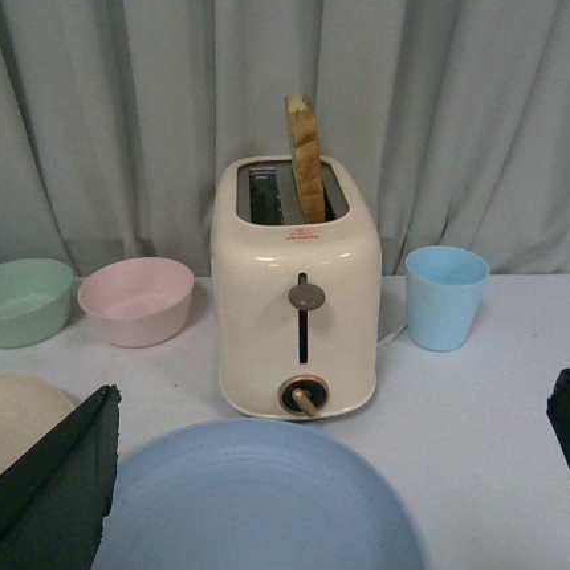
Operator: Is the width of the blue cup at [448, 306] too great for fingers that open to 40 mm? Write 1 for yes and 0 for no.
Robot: 1
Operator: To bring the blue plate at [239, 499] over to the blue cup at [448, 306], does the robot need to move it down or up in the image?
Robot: up
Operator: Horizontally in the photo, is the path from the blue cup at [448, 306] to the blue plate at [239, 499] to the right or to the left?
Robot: left
